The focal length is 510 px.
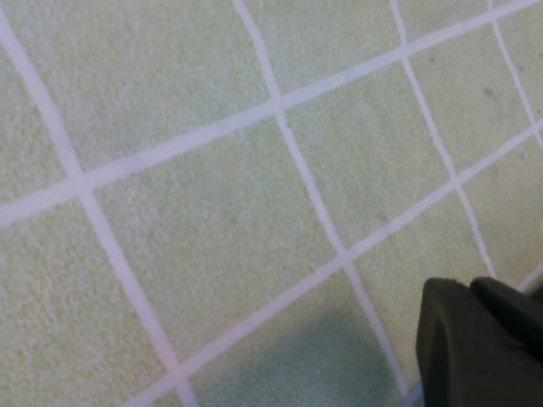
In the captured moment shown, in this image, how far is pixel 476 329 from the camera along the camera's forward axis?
0.09 meters

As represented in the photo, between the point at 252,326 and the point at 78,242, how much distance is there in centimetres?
3.8

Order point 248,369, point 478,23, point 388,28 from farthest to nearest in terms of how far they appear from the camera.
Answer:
point 478,23
point 388,28
point 248,369

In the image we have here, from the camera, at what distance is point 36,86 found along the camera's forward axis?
0.294ft

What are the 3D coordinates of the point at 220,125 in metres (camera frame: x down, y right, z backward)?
(-0.018, -0.010, -0.107)

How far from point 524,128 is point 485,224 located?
0.130ft

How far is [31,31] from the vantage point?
9.0cm

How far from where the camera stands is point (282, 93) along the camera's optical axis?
0.12m

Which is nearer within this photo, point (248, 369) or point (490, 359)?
point (490, 359)

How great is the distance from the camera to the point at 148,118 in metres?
0.10

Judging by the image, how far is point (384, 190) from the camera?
130 mm

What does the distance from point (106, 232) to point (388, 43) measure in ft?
0.29

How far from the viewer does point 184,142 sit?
0.337 feet

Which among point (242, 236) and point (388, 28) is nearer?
point (242, 236)

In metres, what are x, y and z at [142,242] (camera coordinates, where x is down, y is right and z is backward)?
(0.006, -0.023, -0.096)

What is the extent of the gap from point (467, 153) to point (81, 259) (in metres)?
0.11

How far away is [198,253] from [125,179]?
2.0 cm

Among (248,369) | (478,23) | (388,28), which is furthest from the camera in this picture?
(478,23)

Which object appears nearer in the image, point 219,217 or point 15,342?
point 15,342

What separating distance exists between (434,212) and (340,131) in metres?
0.04

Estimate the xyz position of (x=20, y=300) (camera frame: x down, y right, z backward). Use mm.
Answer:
(15, -40, -84)

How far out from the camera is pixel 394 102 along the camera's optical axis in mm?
136

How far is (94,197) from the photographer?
9.2cm
